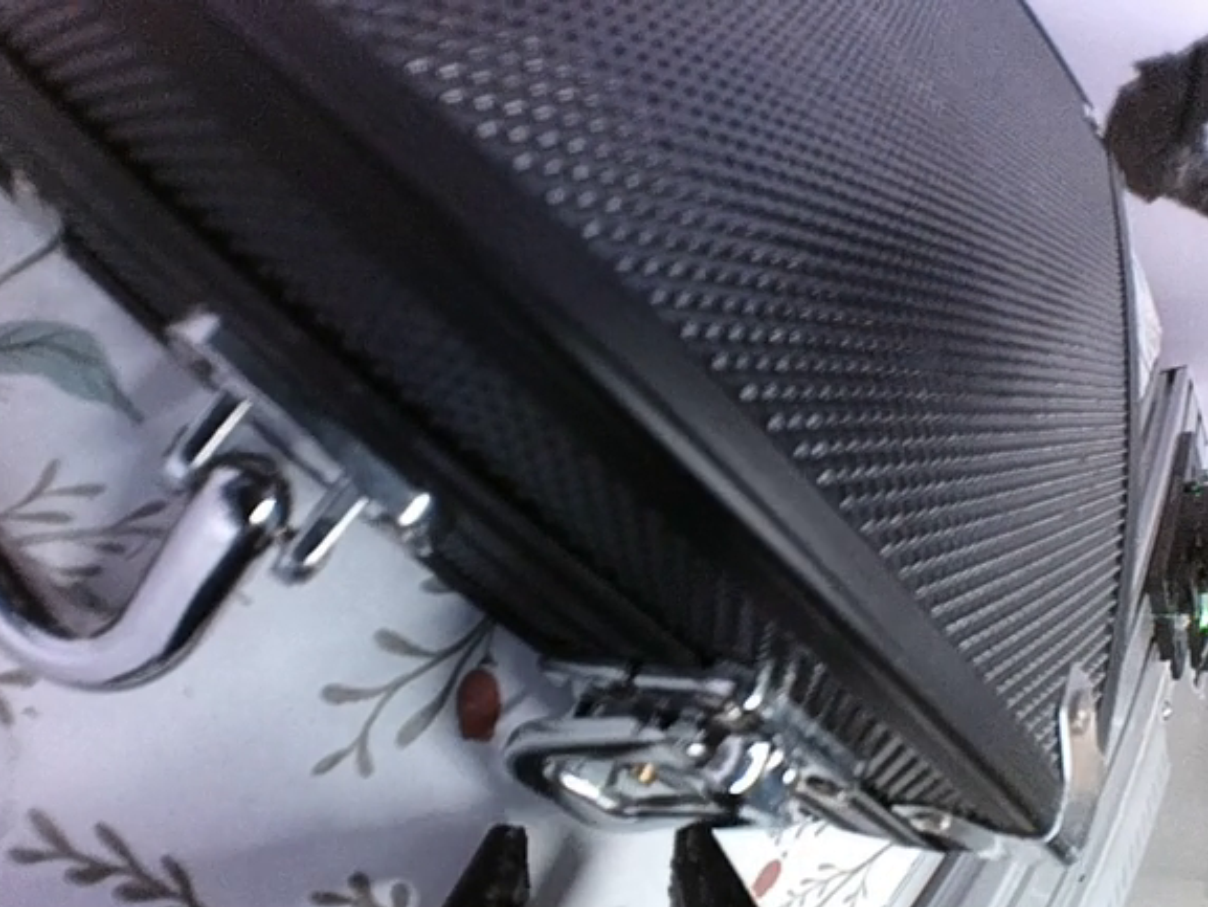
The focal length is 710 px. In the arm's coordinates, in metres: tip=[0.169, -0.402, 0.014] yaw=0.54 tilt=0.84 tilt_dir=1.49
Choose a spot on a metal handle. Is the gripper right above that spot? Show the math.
Metal handle: pixel (235, 514)
Where the gripper would land: (571, 841)
Gap right in the image ~ -0.051 m
Gap up in the image ~ 0.043 m
Image right, in the arm's axes = (cos(yaw), sin(yaw)) = (cos(0.54), sin(0.54)) = (0.858, 0.514)
Image up, in the arm's axes = (-sin(yaw), cos(yaw)) = (-0.514, 0.858)
Move = gap right * image right + gap up * image up = -0.051 * (0.858, 0.514) + 0.043 * (-0.514, 0.858) = (-0.066, 0.011) m
New position = tip + move = (0.169, -0.402) + (-0.066, 0.011) = (0.103, -0.391) m
Distance to move = sqrt((-0.066)**2 + 0.011**2) = 0.067 m
Lined up (within 0.02 m)? 0.067 >= 0.02, so no
